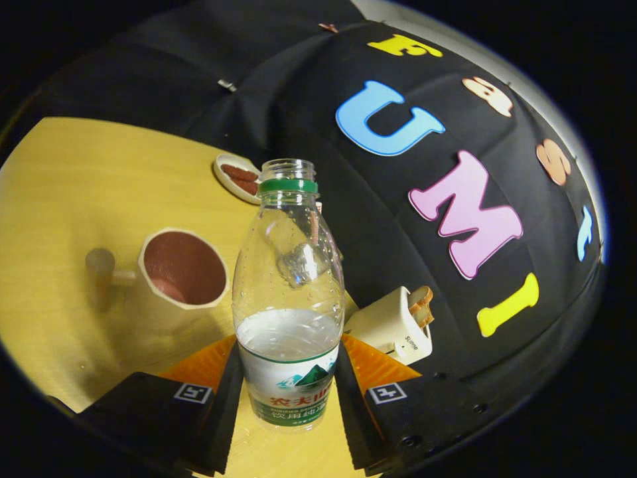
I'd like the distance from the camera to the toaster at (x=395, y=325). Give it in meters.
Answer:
0.281 meters
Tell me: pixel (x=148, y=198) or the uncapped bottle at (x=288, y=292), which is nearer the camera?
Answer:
the uncapped bottle at (x=288, y=292)
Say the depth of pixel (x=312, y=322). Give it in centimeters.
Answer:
9.7 centimeters
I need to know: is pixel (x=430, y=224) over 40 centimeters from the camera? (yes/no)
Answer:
yes
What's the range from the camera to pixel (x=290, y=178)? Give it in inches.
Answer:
4.1 inches
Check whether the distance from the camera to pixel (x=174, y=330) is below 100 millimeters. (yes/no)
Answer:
no
